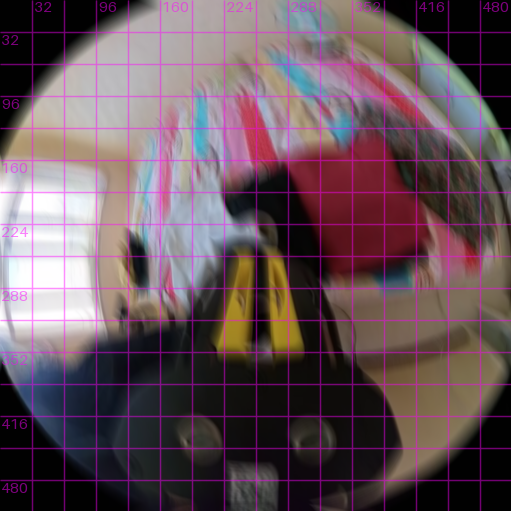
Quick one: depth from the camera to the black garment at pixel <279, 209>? 11.7 inches
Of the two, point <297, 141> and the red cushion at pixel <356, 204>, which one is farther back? point <297, 141>
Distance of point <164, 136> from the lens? 33.3 inches
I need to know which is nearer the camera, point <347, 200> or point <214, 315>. point <214, 315>
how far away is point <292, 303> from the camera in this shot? 3.1 inches
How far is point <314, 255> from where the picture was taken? 11.1 inches
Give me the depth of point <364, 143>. 8.2 inches
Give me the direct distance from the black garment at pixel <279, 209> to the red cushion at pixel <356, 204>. 5.7 inches
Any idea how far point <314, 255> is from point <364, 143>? 10.0 inches
